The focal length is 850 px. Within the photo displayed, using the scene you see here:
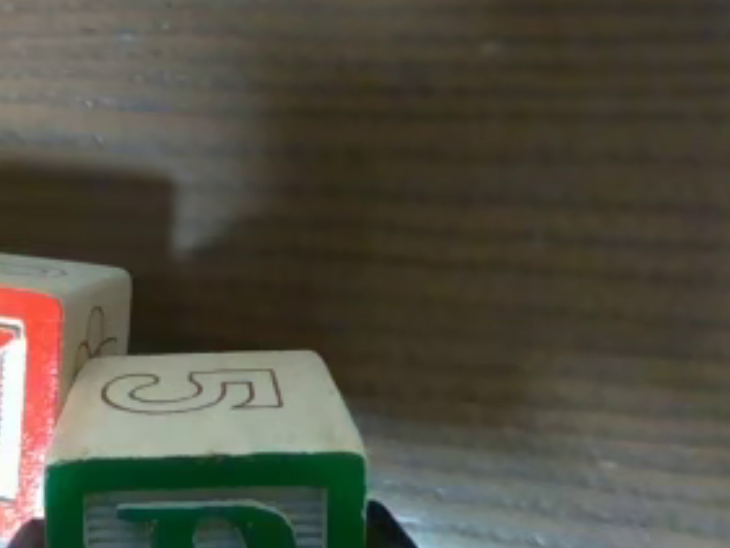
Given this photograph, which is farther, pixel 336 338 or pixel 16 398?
pixel 336 338

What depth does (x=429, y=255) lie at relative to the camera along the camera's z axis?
120 millimetres

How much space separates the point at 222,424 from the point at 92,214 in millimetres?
50

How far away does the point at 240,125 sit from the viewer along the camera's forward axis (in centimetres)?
11.8

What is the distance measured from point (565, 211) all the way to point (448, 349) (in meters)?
0.02

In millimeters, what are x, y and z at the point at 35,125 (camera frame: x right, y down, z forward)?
(-48, -22, 118)

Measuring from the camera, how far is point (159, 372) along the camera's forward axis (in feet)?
0.32

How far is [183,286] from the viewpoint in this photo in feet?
0.40

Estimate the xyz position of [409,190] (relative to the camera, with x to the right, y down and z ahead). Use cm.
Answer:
(0.5, -1.1, 11.9)

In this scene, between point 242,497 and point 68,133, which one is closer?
point 242,497

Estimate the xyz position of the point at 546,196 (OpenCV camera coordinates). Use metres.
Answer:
(0.023, -0.010, 0.119)

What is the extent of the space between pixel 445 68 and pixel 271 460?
63mm

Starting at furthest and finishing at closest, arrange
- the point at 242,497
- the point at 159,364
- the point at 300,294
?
the point at 300,294 > the point at 159,364 > the point at 242,497

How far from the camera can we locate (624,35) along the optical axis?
11.7cm

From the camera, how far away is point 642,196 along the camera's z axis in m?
0.12

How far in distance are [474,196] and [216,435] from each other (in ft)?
0.18

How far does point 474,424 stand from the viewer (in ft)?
0.40

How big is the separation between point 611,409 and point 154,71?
0.256 feet

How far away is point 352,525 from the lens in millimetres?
79

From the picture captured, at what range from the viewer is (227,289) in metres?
0.12

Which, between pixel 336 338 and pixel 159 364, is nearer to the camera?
pixel 159 364

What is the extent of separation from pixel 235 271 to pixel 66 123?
0.03m

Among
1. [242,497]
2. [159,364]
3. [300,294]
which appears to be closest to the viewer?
[242,497]
